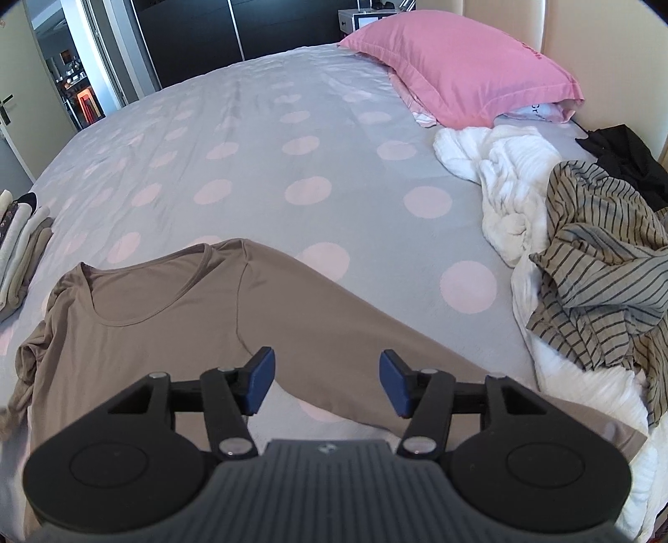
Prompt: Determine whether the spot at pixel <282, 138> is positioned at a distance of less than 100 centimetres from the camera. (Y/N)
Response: Y.

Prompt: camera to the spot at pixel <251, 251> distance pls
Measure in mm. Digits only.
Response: 396

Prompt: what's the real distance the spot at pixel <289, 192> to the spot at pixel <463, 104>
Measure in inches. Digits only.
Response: 17.2

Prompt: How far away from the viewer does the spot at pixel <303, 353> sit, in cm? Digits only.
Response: 32.1

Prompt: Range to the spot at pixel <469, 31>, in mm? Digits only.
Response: 569

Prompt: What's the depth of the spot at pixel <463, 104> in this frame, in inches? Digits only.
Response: 21.9

